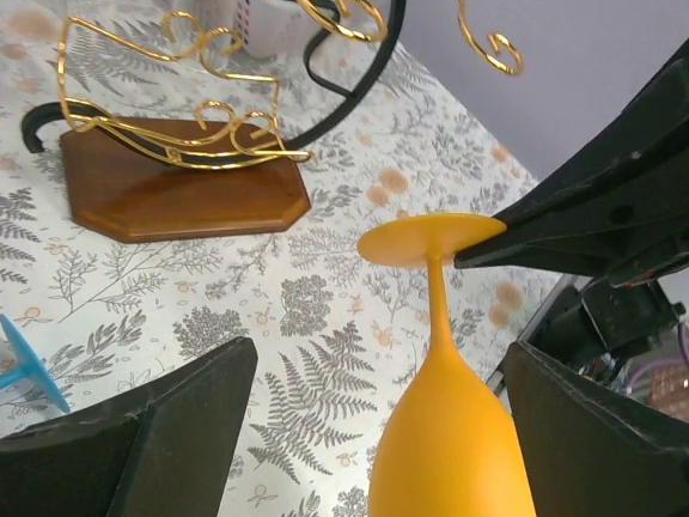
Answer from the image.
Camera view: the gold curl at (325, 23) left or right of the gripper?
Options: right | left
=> left
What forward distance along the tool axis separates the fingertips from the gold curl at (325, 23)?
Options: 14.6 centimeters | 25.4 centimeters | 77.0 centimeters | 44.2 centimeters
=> 14.6 centimeters
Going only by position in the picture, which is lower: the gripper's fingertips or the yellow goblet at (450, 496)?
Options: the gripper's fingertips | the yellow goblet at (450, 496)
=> the yellow goblet at (450, 496)
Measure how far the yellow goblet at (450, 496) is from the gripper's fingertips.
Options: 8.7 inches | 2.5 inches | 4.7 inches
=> 2.5 inches
